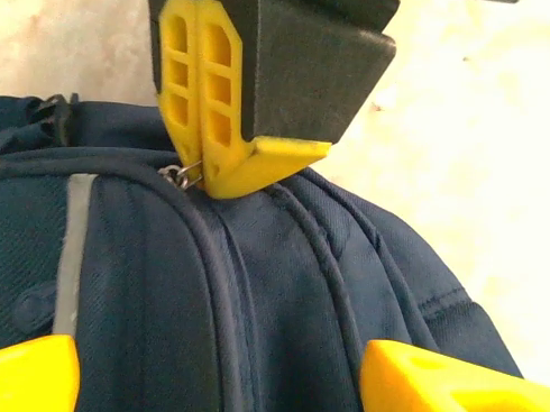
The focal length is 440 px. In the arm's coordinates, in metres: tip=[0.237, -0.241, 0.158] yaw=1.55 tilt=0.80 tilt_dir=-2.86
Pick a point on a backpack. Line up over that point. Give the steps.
Backpack: at (221, 319)
Where the gripper would land: (245, 357)
Gap right in the image ~ -0.006 m
Gap up in the image ~ 0.010 m
Image right, in the arm's axes = (cos(yaw), sin(yaw)) = (cos(1.55), sin(1.55)) = (0.021, 1.000)
Image up, in the arm's axes = (-sin(yaw), cos(yaw)) = (-1.000, 0.021)
Move = gap right * image right + gap up * image up = -0.006 * (0.021, 1.000) + 0.010 * (-1.000, 0.021) = (-0.010, -0.006) m
Goal = tip + move = (0.237, -0.241) + (-0.010, -0.006) = (0.227, -0.247) m
Distance to move = sqrt((-0.010)**2 + (-0.006)**2) = 0.012 m
Lined up to begin with (within 0.02 m)? 0.012 < 0.02, so yes
